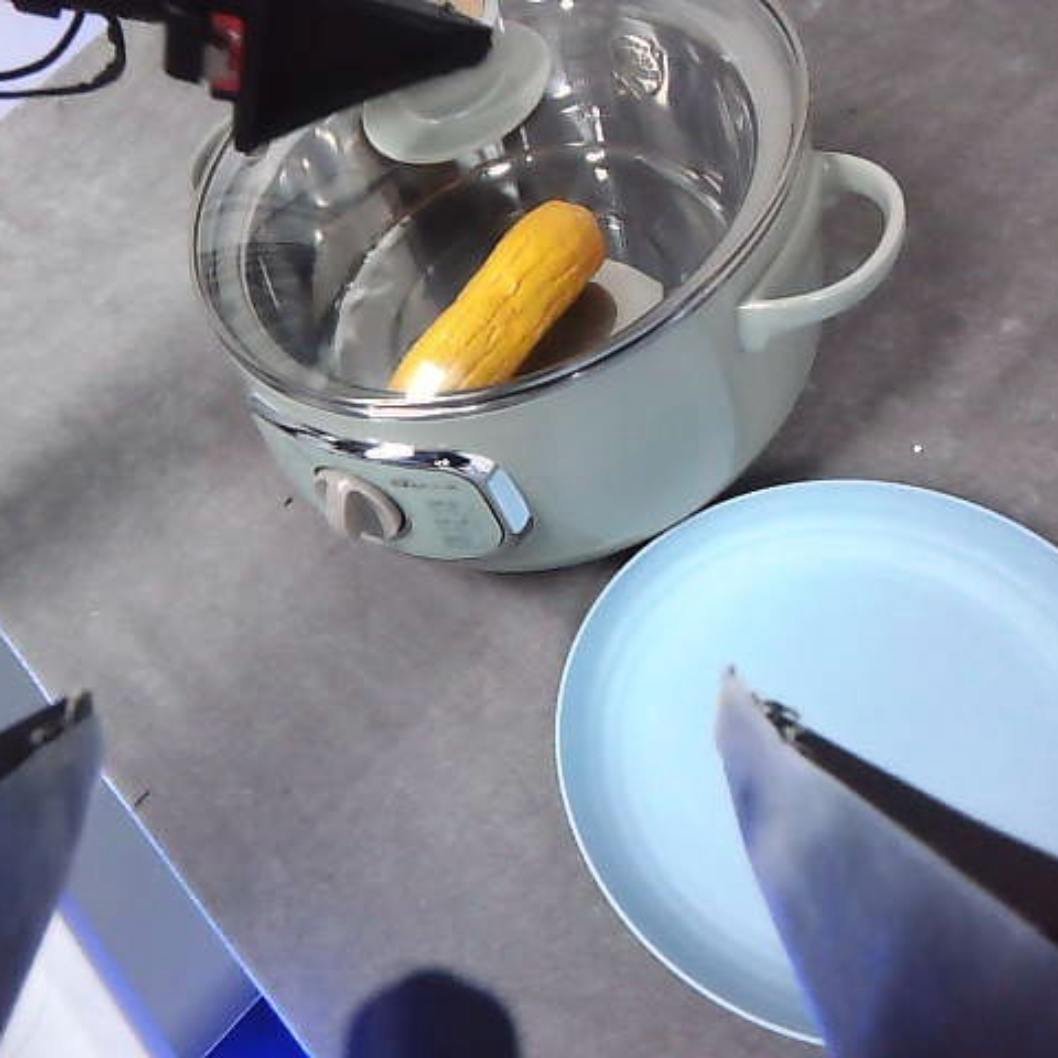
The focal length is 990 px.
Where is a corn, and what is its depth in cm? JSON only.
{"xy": [527, 281], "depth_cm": 40.6}
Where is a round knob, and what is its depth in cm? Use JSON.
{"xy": [362, 512], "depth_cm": 38.2}
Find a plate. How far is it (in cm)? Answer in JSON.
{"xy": [924, 629], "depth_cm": 37.0}
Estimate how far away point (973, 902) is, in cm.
8.5
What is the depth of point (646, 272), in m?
0.464
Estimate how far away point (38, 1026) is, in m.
0.434
